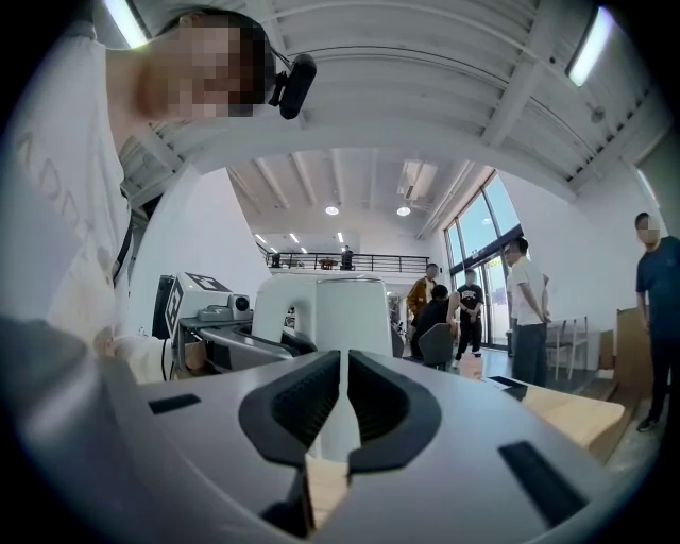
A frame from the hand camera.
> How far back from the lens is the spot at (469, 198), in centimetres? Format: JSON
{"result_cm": 390.1}
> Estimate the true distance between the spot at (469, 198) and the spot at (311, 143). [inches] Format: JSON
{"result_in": 195.7}
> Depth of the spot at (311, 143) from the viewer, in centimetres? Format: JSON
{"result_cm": 133.1}
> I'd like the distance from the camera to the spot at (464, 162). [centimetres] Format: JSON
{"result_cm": 315.1}
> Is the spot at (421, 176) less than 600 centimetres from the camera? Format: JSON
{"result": true}
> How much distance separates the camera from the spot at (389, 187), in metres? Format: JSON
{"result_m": 5.616}
